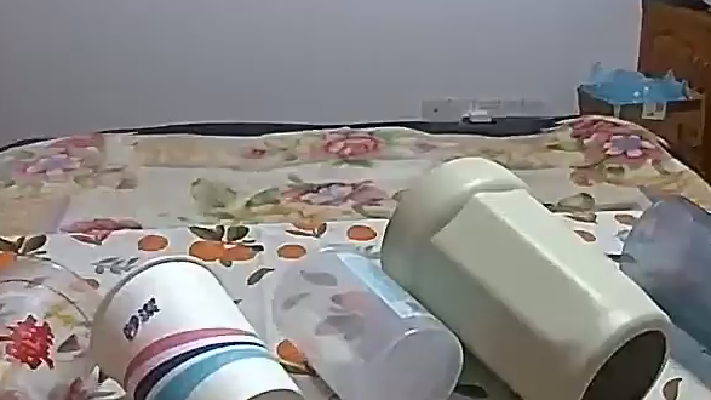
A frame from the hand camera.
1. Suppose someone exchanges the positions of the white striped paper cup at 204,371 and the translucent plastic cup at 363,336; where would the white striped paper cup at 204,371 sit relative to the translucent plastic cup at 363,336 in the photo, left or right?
right
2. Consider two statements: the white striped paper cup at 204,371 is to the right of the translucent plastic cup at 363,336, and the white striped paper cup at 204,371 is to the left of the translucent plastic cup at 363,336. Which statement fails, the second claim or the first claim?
the first claim
